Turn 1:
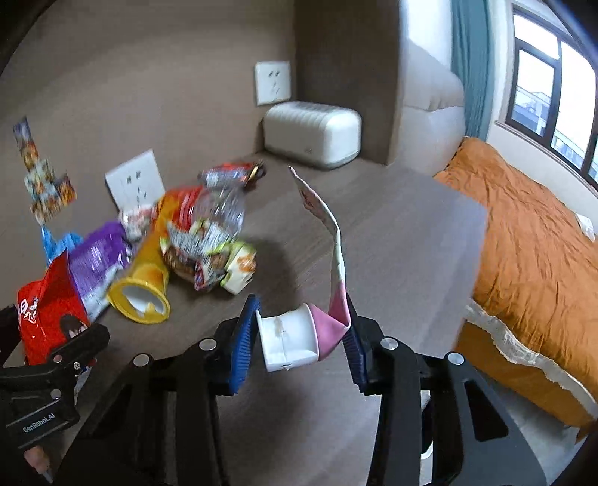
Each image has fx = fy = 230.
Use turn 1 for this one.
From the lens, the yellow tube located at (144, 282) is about 151 millimeters away.
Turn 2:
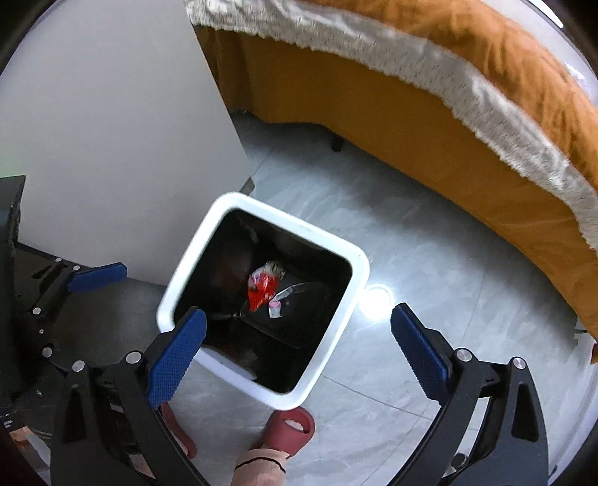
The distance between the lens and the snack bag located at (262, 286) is 467 millimeters.
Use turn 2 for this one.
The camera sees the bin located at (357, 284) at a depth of 235 millimeters.
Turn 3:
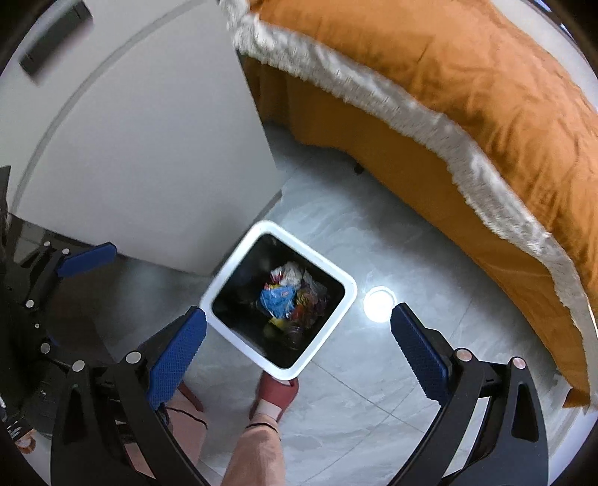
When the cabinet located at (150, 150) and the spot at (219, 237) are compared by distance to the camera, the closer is the cabinet located at (150, 150).
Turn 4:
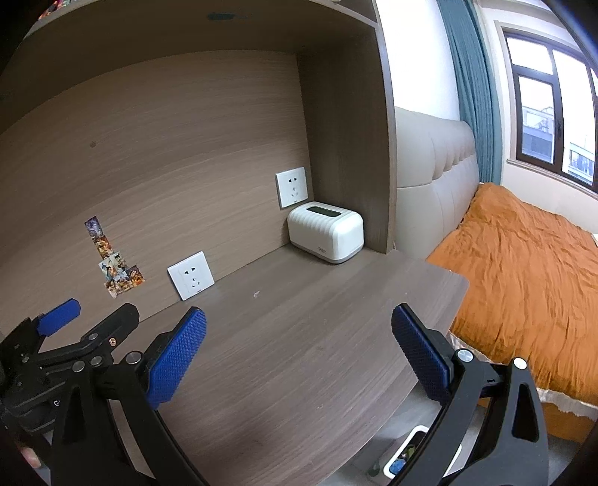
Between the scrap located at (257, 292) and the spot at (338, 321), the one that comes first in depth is the spot at (338, 321).
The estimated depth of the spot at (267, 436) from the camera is 206 millimeters.
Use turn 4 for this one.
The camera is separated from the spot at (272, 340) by 347 millimeters.
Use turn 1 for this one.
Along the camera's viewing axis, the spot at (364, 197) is 314 millimeters out.
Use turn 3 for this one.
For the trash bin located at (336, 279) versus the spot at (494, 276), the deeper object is the spot at (494, 276).
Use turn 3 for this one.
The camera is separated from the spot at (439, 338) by 75 millimeters.
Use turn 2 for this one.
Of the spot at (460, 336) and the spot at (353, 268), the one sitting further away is the spot at (460, 336).
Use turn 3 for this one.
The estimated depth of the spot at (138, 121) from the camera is 185 millimeters.
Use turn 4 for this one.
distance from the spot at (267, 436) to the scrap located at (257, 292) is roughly 286 millimeters
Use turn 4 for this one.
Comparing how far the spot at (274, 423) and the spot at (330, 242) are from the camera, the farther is the spot at (330, 242).
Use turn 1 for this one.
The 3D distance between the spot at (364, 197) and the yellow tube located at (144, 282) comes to 289 millimeters.
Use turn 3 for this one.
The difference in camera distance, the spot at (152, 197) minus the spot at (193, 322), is 185 millimeters.
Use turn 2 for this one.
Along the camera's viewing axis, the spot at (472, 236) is 525 millimeters out.
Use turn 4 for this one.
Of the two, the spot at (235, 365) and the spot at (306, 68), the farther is the spot at (306, 68).
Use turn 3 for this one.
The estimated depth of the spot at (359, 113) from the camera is 398 millimeters.
